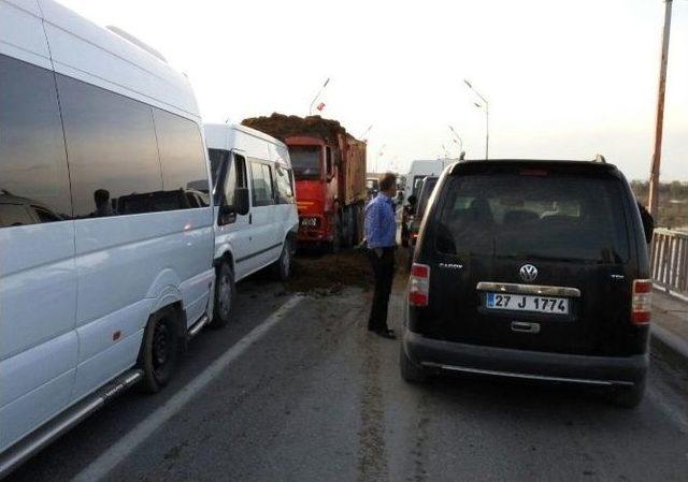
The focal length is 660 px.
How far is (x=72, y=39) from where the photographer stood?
359 centimetres

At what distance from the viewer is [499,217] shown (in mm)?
4629

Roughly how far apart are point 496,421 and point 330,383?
1.36 m

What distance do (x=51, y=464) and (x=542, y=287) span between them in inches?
128

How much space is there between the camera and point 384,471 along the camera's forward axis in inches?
148

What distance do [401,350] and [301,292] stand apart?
180 inches

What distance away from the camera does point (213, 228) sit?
20.2 ft

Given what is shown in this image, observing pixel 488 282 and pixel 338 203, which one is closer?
pixel 488 282

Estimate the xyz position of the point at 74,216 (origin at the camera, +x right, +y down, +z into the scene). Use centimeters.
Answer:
(-140, -13, 344)

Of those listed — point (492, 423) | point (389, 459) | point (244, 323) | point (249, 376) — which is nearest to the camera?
point (389, 459)

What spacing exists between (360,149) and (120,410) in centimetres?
1609

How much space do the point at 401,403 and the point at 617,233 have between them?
6.40 ft

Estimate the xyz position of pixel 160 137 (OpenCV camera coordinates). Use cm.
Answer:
(-134, -76, 486)

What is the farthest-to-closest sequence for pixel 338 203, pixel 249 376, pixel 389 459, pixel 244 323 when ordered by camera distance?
pixel 338 203, pixel 244 323, pixel 249 376, pixel 389 459

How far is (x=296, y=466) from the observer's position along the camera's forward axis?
3.79m

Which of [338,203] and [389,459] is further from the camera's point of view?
[338,203]

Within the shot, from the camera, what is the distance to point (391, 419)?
4.59m

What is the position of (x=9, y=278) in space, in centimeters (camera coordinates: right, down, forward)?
(-143, 16, 284)

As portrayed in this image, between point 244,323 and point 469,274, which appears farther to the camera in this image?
point 244,323

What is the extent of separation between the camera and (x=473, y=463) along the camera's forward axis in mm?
3924

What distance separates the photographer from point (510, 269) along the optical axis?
4531mm

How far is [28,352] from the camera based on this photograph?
120 inches

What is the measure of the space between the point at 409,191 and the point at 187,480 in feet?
56.5
